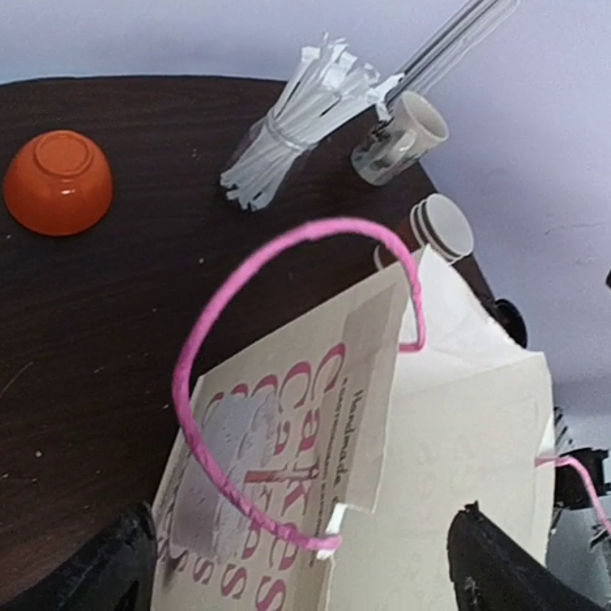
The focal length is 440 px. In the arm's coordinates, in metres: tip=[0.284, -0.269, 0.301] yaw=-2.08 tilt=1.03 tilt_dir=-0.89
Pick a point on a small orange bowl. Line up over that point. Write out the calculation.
Small orange bowl: at (58, 179)
Going straight down, the gripper lands at: (121, 516)
Error right in the picture: about -0.117 m
Error up in the picture: about 0.268 m
Picture right, in the arm's axes = (cos(yaw), sin(yaw)) = (cos(-2.08), sin(-2.08)) = (-0.487, -0.873)
Picture up, in the arm's axes = (-sin(yaw), cos(yaw)) = (0.873, -0.487)
Move = error right * picture right + error up * picture up = -0.117 * (-0.487, -0.873) + 0.268 * (0.873, -0.487) = (0.291, -0.028) m
Target = tip + move = (0.284, -0.269) + (0.291, -0.028) = (0.575, -0.297) m
Length of the move = sqrt(0.291^2 + (-0.028)^2) = 0.292 m
Lined up before moving (within 0.02 m)? 0.292 >= 0.02, so no
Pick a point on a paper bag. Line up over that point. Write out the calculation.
Paper bag: at (351, 401)
Going straight down, the gripper lands at: (121, 516)
Error right in the picture: about 0.052 m
Error up in the picture: about 0.053 m
Picture right, in the arm's axes = (cos(yaw), sin(yaw)) = (cos(-2.08), sin(-2.08)) = (-0.487, -0.873)
Picture up, in the arm's axes = (-sin(yaw), cos(yaw)) = (0.873, -0.487)
Move = error right * picture right + error up * picture up = 0.052 * (-0.487, -0.873) + 0.053 * (0.873, -0.487) = (0.021, -0.071) m
Target = tip + move = (0.284, -0.269) + (0.021, -0.071) = (0.305, -0.340) m
Length of the move = sqrt(0.021^2 + (-0.071)^2) = 0.074 m
Lined up before moving (within 0.02 m)? 0.074 >= 0.02, so no
